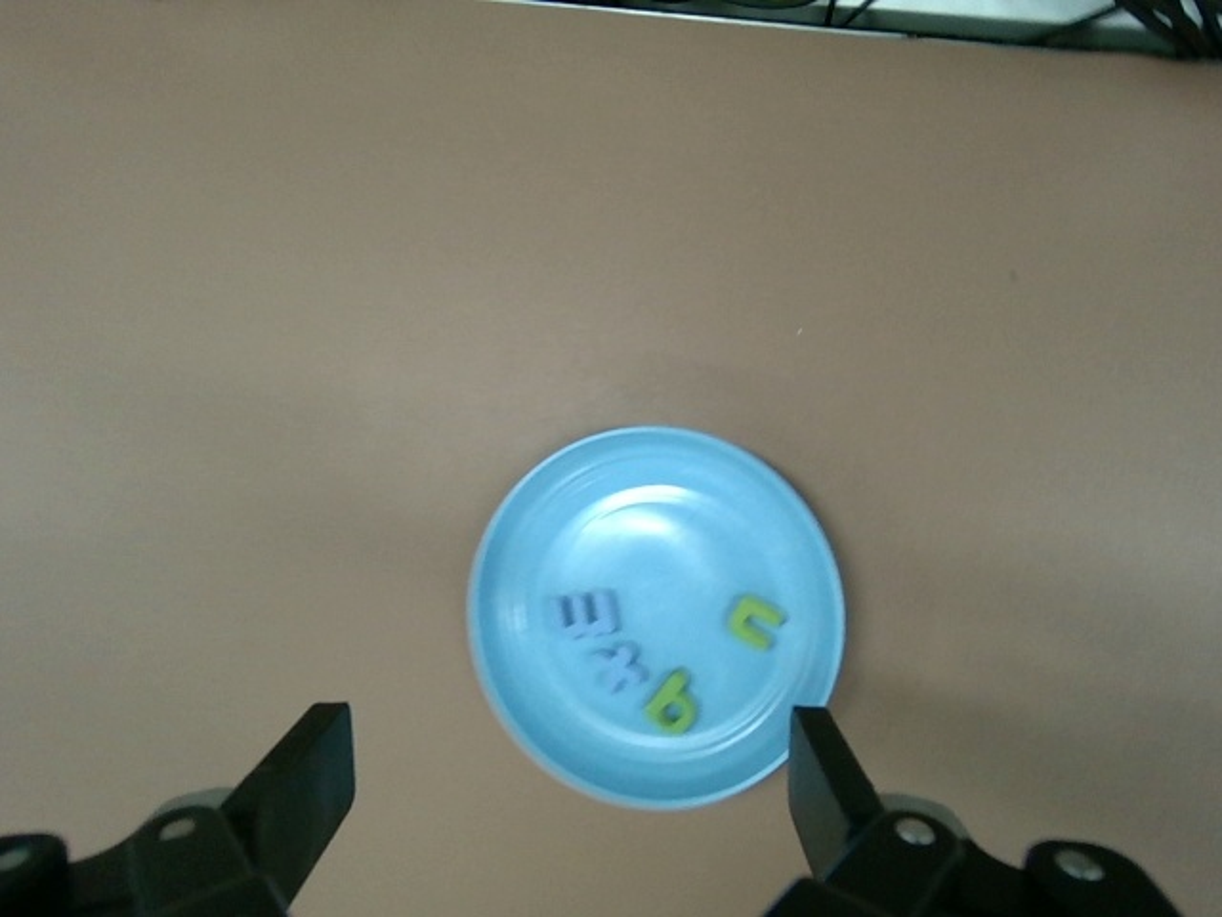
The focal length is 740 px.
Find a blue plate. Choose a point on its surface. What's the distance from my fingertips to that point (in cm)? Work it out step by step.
Where the fingertips would meet: pixel (570, 746), depth ≈ 16.4 cm
Blue plate: pixel (655, 610), depth ≈ 40.8 cm
Forward = object depth - fingertip depth = 40.8 - 16.4 = 24.4 cm
Right of the fingertips ≈ 3.2 cm
Down from the fingertips ≈ 1.7 cm
Total distance = √(forward² + right² + down²) = √(24.4² + 3.2² + 1.7²) = 24.7 cm
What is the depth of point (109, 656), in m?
0.495
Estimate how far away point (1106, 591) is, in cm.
36.2
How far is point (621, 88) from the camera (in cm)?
43.2
